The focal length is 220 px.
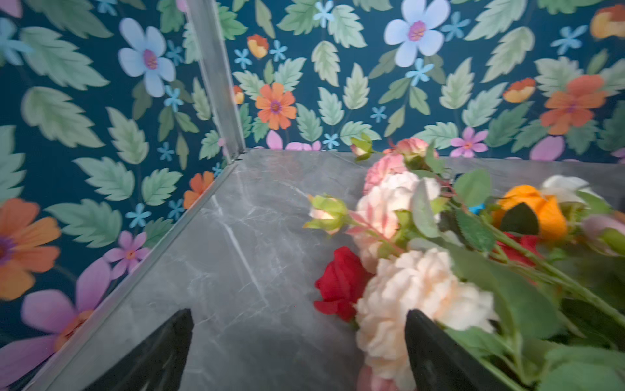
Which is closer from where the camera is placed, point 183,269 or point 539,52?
point 183,269

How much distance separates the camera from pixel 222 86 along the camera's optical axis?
0.440 meters

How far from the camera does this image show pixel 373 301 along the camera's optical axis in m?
0.119

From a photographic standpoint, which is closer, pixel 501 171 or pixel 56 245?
pixel 56 245

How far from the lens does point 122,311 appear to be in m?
0.212

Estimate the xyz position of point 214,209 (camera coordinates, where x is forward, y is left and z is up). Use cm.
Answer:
(31.9, 12.5, -1.6)

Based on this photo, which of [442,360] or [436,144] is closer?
[442,360]

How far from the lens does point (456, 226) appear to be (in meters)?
0.185

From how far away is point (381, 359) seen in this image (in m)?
0.112

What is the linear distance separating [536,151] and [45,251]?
71.3 cm

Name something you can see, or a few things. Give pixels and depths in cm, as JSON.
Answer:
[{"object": "peach bloom", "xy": [416, 287], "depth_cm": 11.0}, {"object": "red rose", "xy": [341, 281], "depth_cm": 16.4}]

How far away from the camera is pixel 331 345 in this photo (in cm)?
17.4

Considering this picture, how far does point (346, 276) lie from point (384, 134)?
1.133 ft

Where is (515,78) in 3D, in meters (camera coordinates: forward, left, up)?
(0.342, -0.339, 0.175)

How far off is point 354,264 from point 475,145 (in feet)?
1.300

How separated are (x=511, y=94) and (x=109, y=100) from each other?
0.589 m

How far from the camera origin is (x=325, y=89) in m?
0.412

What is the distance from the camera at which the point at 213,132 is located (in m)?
0.461
